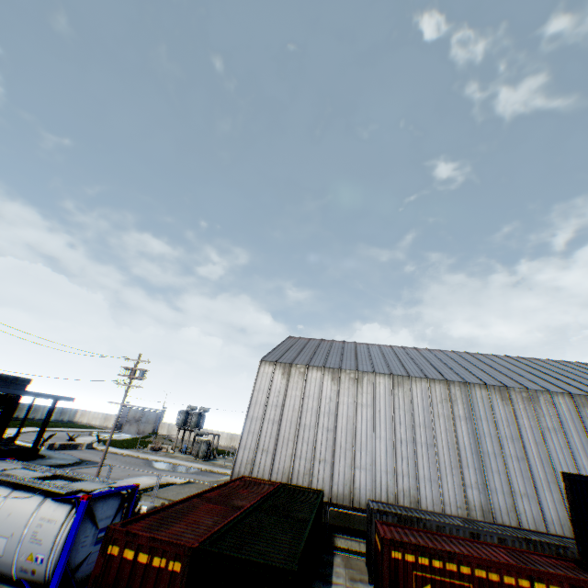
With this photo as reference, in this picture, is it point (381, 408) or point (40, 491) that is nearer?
point (40, 491)

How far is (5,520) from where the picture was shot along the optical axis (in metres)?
10.2

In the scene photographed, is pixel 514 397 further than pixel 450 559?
Yes

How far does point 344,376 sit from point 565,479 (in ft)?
49.1

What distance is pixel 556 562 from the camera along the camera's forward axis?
36.3 feet

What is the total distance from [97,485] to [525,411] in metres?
27.1

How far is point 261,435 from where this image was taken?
2298 centimetres

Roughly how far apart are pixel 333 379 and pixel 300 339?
1316 centimetres

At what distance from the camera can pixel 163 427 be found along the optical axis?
229 feet

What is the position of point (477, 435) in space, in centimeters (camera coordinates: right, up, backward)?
(1325, -1019, -2125)

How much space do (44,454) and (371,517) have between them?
35754 mm

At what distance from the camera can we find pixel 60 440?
4447 centimetres

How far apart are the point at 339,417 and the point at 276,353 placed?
946 cm

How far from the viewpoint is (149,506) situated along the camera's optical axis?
15727mm

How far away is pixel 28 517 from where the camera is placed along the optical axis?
10.2 meters

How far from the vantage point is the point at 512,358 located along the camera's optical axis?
3309 centimetres

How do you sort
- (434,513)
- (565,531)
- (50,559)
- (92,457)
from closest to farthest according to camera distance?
1. (50,559)
2. (434,513)
3. (565,531)
4. (92,457)

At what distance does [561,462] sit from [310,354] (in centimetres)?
2009

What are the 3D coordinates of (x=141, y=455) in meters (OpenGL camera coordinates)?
(-21.20, -22.49, -41.00)

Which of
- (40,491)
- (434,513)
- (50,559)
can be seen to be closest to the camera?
(50,559)

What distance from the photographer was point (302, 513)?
12.6 meters

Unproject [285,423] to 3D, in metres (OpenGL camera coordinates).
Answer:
(-0.69, -10.27, -23.39)

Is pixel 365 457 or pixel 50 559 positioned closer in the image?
pixel 50 559
